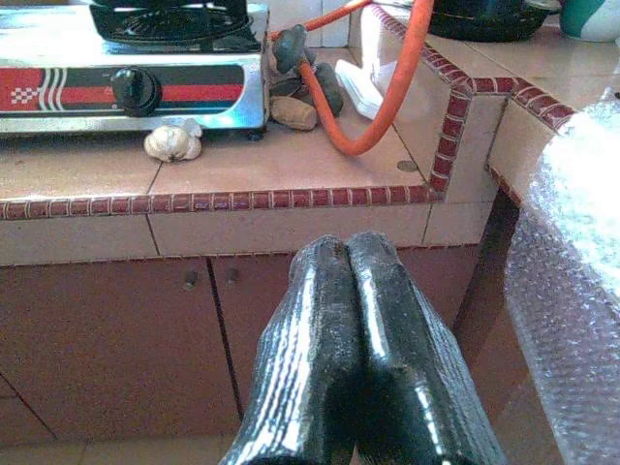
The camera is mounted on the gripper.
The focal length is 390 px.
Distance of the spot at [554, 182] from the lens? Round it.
Roughly 24 centimetres

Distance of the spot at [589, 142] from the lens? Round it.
Roughly 23 centimetres

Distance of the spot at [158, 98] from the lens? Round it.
Roughly 41 centimetres

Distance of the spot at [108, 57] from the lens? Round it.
Roughly 41 centimetres

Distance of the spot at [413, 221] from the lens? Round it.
Roughly 39 centimetres

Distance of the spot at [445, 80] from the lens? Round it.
Roughly 34 centimetres

